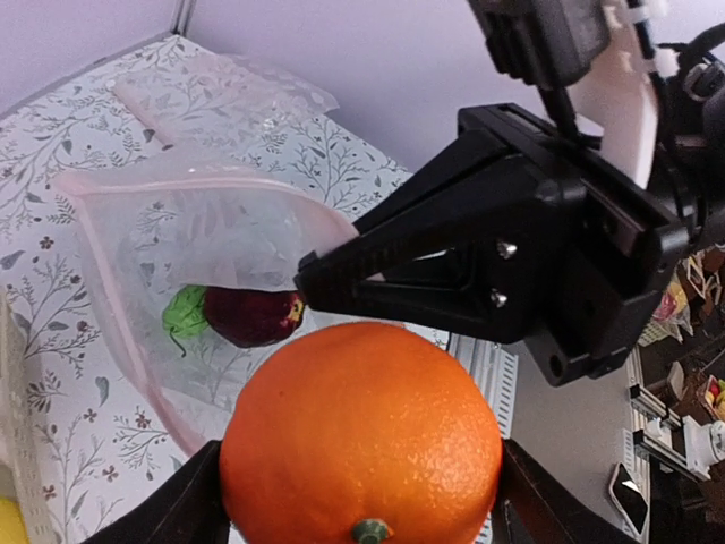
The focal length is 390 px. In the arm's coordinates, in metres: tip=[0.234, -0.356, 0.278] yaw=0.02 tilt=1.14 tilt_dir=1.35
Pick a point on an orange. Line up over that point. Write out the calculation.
Orange: at (360, 424)
Where the gripper would land: (360, 462)
Error right in the image ≈ -0.014 m
Error up in the image ≈ 0.002 m
Image right, in the arm's axes = (cos(yaw), sin(yaw)) = (cos(0.02), sin(0.02)) = (1.000, 0.020)
Image up, in the arm's axes = (-sin(yaw), cos(yaw)) = (-0.020, 1.000)
Move = error right * image right + error up * image up = -0.014 * (1.000, 0.020) + 0.002 * (-0.020, 1.000) = (-0.014, 0.002) m
New position = tip + move = (0.234, -0.356) + (-0.014, 0.002) = (0.220, -0.354) m
Length of the move = sqrt((-0.014)^2 + 0.002^2) = 0.014 m
Lined up before moving (within 0.02 m)? 0.014 < 0.02, so yes
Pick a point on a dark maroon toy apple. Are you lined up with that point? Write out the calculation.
Dark maroon toy apple: at (250, 317)
Where the gripper would land: (360, 462)
Error right in the image ≈ -0.006 m
Error up in the image ≈ 0.128 m
Image right, in the arm's axes = (cos(yaw), sin(yaw)) = (cos(0.02), sin(0.02)) = (1.000, 0.020)
Image up, in the arm's axes = (-sin(yaw), cos(yaw)) = (-0.020, 1.000)
Move = error right * image right + error up * image up = -0.006 * (1.000, 0.020) + 0.128 * (-0.020, 1.000) = (-0.009, 0.128) m
New position = tip + move = (0.234, -0.356) + (-0.009, 0.128) = (0.225, -0.228) m
Length of the move = sqrt((-0.009)^2 + 0.128^2) = 0.128 m
Lined up (within 0.02 m)? 0.128 >= 0.02, so no
